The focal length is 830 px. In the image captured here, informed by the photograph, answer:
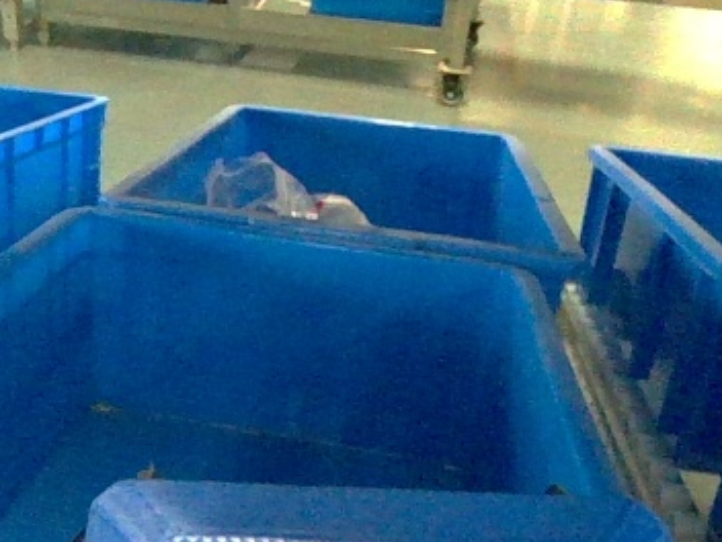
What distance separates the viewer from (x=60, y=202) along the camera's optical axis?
36.54 inches

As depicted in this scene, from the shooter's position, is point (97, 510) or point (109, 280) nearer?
point (97, 510)

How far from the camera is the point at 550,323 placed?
1.579 ft

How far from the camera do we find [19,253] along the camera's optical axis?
48.1 centimetres

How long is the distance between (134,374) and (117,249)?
98 millimetres

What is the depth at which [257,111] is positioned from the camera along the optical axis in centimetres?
102.8

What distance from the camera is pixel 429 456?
602mm

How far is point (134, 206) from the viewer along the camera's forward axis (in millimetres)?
590

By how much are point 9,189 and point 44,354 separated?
0.33 meters

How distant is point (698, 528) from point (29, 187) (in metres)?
0.69

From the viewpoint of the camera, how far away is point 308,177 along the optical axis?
3.429 feet

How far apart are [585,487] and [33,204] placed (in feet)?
2.30

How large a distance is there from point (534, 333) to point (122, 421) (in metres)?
0.32

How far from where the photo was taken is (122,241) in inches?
22.64

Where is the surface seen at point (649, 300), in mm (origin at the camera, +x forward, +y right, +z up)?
(753, 250, -27)

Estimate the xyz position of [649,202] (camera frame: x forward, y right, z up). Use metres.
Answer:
(0.755, 0.249, 0.059)

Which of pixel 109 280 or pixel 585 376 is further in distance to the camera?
pixel 585 376

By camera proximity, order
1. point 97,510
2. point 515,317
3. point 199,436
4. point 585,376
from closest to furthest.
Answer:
point 97,510 < point 515,317 < point 199,436 < point 585,376

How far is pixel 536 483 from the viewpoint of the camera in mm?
408

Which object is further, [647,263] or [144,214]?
[647,263]

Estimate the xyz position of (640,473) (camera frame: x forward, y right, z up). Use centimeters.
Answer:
(67.4, 22.2, -16.2)

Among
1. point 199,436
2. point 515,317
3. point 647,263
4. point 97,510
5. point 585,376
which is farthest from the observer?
point 585,376

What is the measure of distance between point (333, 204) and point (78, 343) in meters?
0.41
